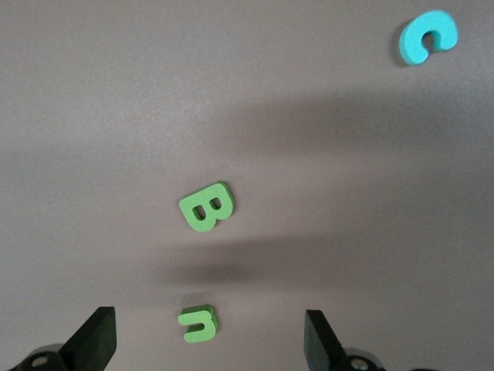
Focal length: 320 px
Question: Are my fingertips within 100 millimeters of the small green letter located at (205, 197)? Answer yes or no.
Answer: Yes.

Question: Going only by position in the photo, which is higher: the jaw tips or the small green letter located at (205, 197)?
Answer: The small green letter located at (205, 197).

